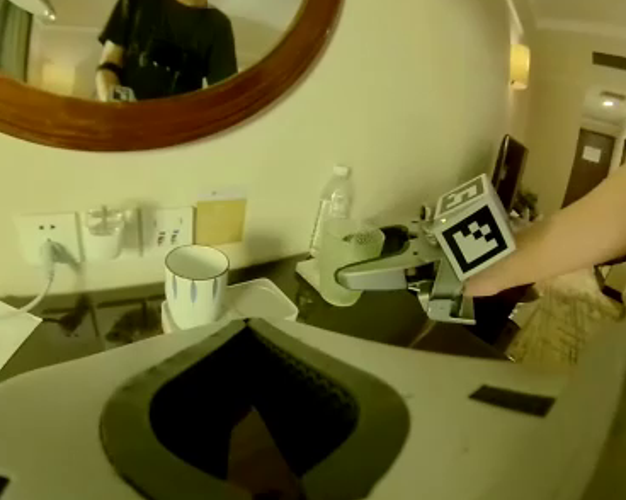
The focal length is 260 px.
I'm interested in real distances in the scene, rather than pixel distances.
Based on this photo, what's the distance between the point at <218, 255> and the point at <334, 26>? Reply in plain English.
The distance separating the point at <218, 255> and the point at <334, 26> is roughly 501 mm.
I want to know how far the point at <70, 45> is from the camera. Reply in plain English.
The distance from the camera to the point at <70, 45> is 160 mm.
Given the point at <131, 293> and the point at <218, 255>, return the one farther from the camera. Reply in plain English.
Between the point at <131, 293> and the point at <218, 255>, the more distant from the lens is the point at <131, 293>.
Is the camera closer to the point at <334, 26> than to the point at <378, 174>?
yes
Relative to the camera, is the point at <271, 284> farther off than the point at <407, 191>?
no
